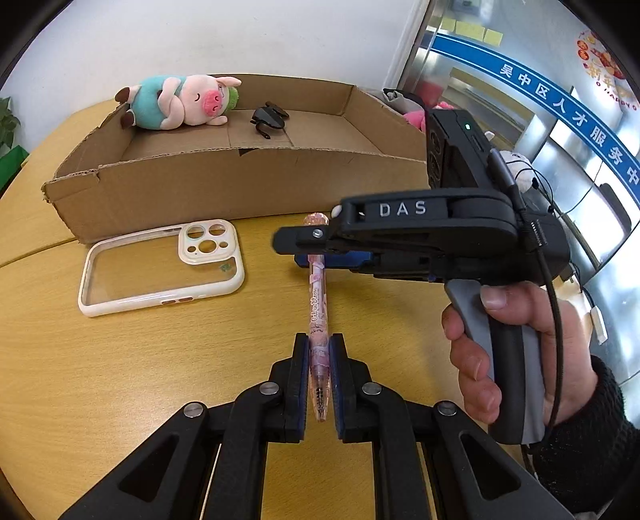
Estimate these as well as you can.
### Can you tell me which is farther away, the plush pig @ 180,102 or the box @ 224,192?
the plush pig

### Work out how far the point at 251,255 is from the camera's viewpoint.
8 inches

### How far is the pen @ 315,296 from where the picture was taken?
6 inches

